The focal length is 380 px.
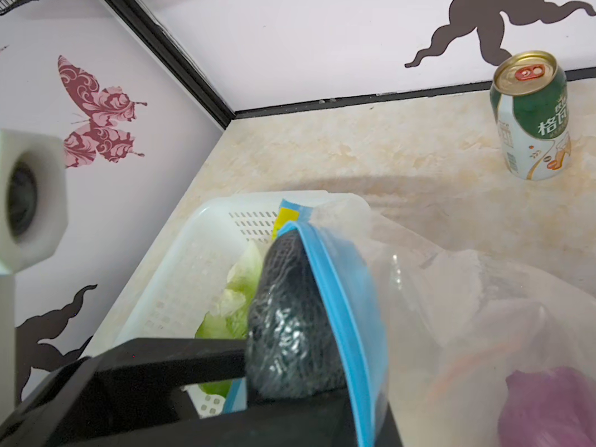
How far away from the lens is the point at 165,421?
0.455 ft

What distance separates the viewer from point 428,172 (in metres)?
0.45

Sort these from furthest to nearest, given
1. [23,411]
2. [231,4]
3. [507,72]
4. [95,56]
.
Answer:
[95,56], [231,4], [507,72], [23,411]

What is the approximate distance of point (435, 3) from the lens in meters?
0.46

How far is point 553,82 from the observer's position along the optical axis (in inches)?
10.91

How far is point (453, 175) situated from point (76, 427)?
0.41 m

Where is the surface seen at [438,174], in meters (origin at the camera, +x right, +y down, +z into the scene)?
(0.175, -0.058, 0.439)

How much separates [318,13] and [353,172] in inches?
9.32

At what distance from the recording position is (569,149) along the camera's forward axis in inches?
13.01

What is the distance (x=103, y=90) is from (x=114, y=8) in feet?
0.45

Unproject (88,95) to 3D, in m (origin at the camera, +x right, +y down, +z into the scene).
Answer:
(-0.347, -0.208, 0.706)

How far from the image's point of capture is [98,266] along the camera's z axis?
0.74 metres

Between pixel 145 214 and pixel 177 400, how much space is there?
27.44 inches

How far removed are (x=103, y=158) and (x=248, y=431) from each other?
73.0 centimetres

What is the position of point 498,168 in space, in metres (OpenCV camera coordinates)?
(0.230, -0.060, 0.394)

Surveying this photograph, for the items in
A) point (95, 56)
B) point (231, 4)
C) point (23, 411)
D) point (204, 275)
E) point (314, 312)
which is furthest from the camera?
point (95, 56)

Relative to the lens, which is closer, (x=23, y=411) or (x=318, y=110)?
(x=23, y=411)

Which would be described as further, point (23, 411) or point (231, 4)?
point (231, 4)

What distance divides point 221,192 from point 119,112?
0.23 meters

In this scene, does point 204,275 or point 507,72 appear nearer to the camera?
point 507,72

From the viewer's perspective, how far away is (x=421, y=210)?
428 millimetres

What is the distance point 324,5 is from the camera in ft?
1.77

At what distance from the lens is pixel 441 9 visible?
45.9 centimetres
